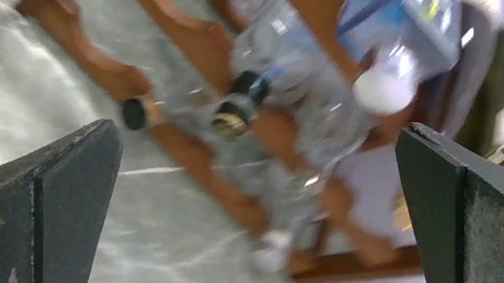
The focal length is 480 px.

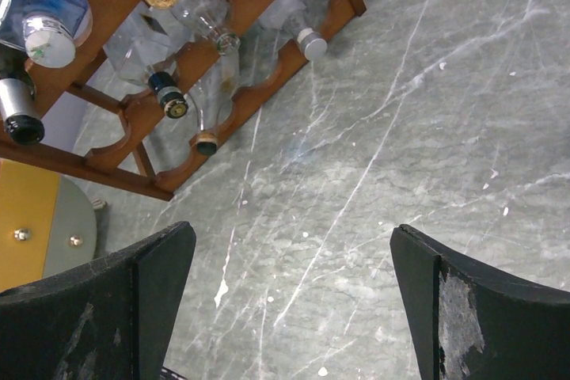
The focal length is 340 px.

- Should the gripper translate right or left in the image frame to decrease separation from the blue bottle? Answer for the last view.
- left
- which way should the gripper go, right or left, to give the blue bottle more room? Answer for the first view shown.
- left
